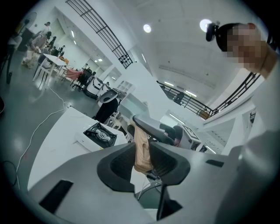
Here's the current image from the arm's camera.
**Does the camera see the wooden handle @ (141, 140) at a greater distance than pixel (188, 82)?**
No

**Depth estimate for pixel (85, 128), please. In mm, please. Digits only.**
424

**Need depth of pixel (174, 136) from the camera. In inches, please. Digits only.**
5.8

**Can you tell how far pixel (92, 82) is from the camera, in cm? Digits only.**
264.6

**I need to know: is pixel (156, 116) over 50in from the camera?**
Yes

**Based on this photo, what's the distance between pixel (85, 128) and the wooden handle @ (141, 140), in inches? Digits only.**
21.9

